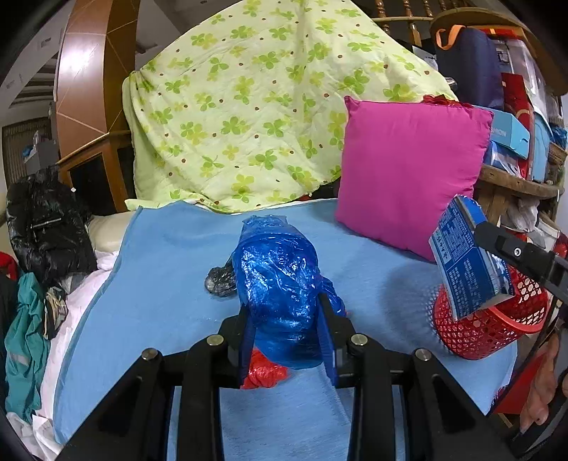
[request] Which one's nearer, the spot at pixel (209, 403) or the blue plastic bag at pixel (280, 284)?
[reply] The spot at pixel (209, 403)
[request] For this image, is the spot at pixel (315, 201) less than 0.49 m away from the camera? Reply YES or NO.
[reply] NO
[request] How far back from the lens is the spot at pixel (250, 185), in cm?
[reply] 88.4 cm
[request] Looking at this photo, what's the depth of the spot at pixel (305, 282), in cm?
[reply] 11.5 cm
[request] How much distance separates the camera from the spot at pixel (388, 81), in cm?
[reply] 51.3 cm
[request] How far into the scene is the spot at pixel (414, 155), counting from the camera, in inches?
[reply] 14.4 in
